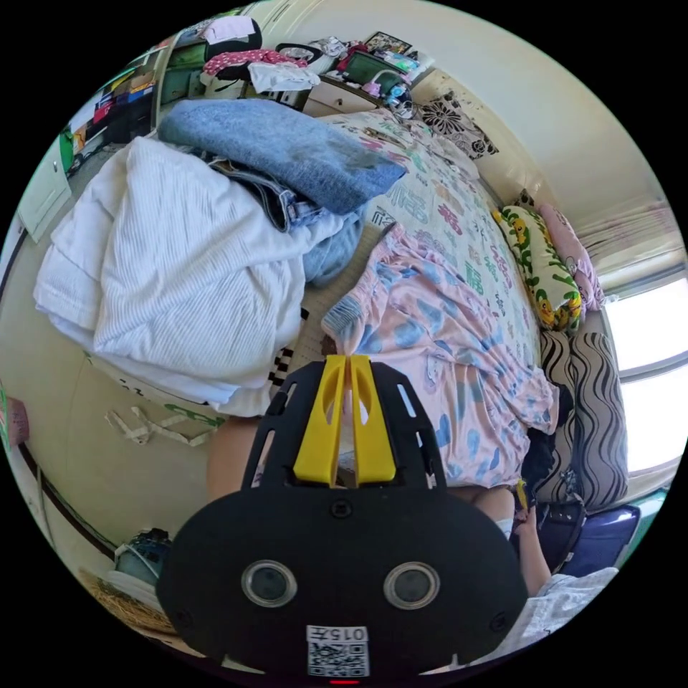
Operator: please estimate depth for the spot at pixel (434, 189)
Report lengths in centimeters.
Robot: Looks like 45.3 cm.
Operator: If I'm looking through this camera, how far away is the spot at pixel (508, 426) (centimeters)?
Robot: Close to 38.6 cm.
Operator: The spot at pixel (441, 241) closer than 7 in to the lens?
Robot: No
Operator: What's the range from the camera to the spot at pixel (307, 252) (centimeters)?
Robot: About 16.5 cm from the camera.
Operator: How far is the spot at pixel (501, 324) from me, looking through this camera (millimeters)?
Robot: I'd estimate 445 mm.
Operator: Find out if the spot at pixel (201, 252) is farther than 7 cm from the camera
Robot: Yes
